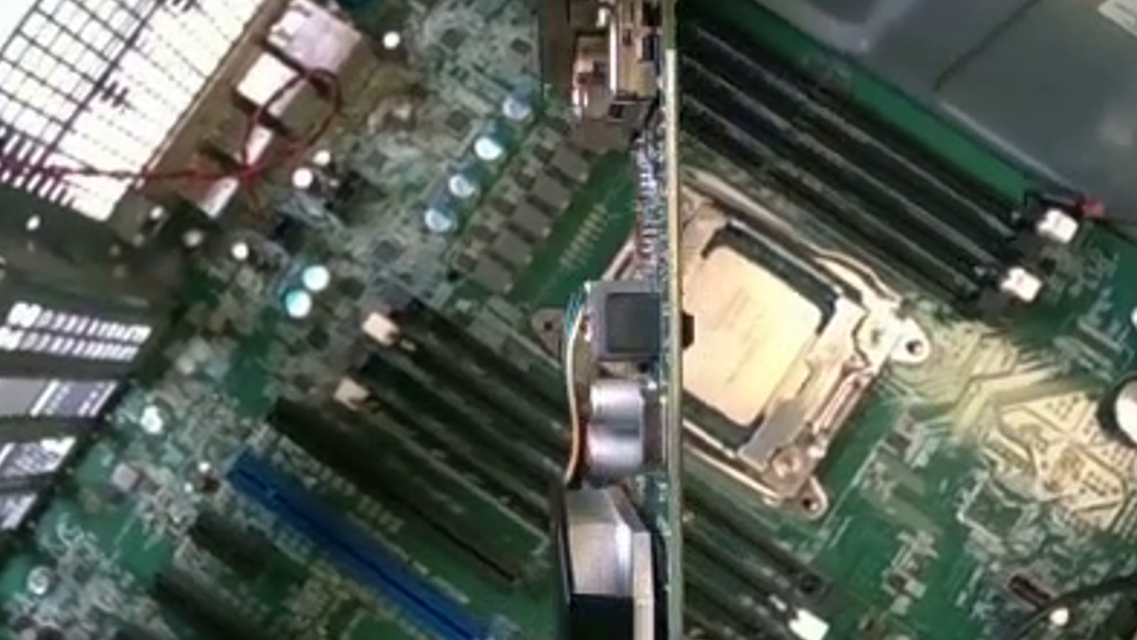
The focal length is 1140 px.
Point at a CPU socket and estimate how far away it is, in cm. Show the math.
Location: (799, 325)
Edges: (693, 448), (820, 251)
Apparent size = sqrt((820 - 693)**2 + (448 - 251)**2) = 234 px
True size ~ 7.0 cm
Depth = focal length * true size / apparent size = 1140 * 7.0 / 234 = 34.1 cm
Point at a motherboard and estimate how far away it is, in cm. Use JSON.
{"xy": [967, 406], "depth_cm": 33.6}
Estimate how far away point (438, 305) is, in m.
0.348
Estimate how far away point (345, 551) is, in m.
0.332
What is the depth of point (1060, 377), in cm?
33.6
